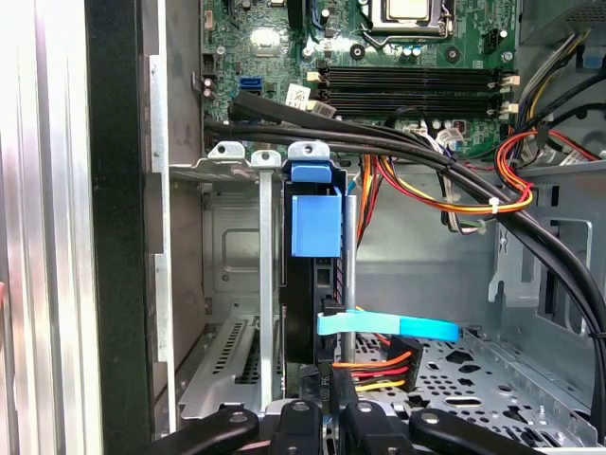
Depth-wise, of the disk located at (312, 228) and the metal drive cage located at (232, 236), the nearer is the disk.
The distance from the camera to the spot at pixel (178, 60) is 9.2 inches.
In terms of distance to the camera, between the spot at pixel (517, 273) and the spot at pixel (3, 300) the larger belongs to the spot at pixel (3, 300).
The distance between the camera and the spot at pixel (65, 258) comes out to 12.4 inches.
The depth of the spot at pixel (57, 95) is 11.9 inches.
